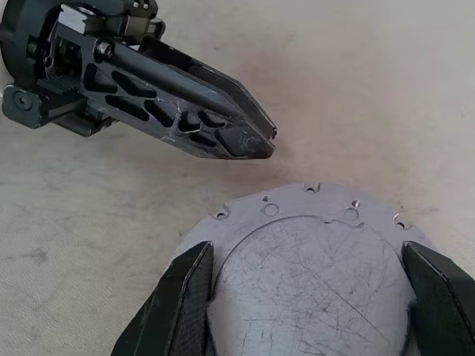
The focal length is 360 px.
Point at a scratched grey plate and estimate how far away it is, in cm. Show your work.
Location: (314, 294)
Endpoints: (209, 308), (413, 298)
Size in pixels = √((413 - 209)² + (308 - 298)²) = 204 px
Real size ≈ 5.5 cm
Depth = focal length · real size / size in pixels = 360 · 5.5 / 204 = 9.7 cm
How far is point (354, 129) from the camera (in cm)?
17.7
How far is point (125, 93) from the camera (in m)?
0.12
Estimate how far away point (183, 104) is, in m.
0.12
